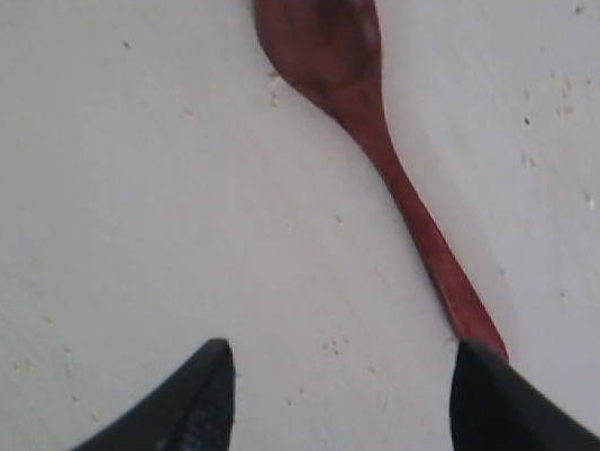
In the gripper's camera frame, the direction toward the slim reddish-brown wooden spoon is up.
Measured along the approach axis, the fingertips are short of the slim reddish-brown wooden spoon by 10.8 cm.
Compared with the fingertips, the slim reddish-brown wooden spoon sits off to the side by 0.9 cm left.
